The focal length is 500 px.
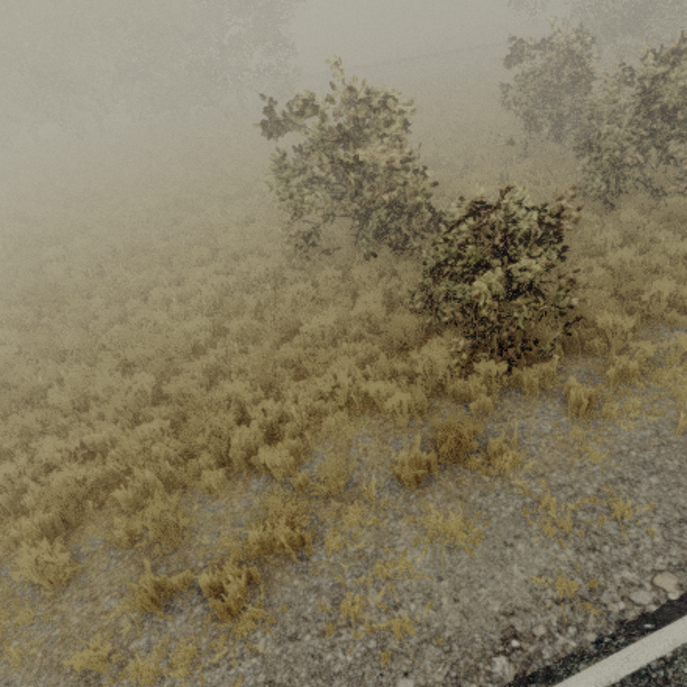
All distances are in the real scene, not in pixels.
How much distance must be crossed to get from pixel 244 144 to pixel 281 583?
23.0 m

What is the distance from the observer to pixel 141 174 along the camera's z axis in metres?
21.9

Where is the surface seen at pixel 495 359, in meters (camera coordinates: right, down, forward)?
(2.19, 0.24, 7.00)

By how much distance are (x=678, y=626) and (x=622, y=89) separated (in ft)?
37.4

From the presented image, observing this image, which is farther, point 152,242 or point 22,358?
point 152,242

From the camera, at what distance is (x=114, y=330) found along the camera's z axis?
978cm

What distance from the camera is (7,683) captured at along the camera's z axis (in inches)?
185

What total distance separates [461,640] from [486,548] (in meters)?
0.96

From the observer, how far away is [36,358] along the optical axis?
9.63 meters

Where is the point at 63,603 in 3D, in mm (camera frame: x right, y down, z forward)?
(-2893, 2711, 5304)

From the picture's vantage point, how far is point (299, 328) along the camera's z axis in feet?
31.0

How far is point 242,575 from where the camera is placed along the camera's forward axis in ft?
15.6

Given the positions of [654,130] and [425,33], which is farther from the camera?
[425,33]

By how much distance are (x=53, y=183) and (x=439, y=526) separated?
24144 mm

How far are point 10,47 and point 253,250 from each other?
20261mm

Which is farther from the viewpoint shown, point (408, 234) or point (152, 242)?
point (152, 242)

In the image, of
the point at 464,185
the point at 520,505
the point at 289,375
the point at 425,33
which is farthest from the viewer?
the point at 425,33

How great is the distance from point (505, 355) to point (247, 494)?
3.86m

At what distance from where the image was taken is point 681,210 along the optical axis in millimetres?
10171

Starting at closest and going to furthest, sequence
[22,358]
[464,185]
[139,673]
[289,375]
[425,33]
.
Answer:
1. [139,673]
2. [289,375]
3. [22,358]
4. [464,185]
5. [425,33]

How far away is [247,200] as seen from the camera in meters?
15.8

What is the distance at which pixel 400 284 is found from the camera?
10055mm

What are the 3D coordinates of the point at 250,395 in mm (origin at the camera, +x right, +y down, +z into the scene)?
(-1337, 779, 7398)
